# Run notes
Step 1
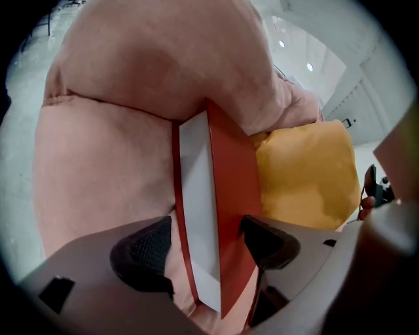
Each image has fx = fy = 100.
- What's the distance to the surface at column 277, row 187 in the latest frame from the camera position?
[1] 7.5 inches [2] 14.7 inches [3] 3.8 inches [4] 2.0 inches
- [1] 7.5 inches
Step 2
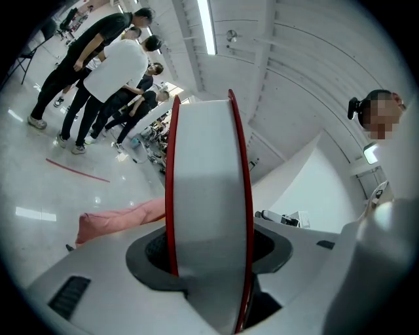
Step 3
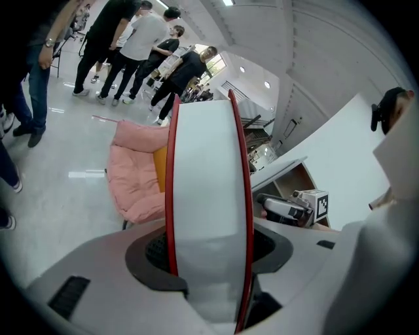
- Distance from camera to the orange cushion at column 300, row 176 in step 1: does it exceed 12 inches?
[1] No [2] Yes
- [1] No
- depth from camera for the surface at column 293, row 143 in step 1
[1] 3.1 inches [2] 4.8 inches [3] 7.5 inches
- [3] 7.5 inches
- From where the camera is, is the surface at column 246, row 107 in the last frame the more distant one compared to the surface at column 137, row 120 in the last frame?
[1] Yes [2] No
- [1] Yes
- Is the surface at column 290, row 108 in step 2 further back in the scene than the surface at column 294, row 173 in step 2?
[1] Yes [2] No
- [1] Yes
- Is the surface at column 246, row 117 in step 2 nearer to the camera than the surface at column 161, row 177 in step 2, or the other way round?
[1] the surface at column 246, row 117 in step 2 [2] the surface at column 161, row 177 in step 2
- [1] the surface at column 246, row 117 in step 2
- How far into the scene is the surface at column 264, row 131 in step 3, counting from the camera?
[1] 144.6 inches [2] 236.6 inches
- [2] 236.6 inches
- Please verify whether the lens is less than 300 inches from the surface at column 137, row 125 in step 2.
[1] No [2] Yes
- [2] Yes
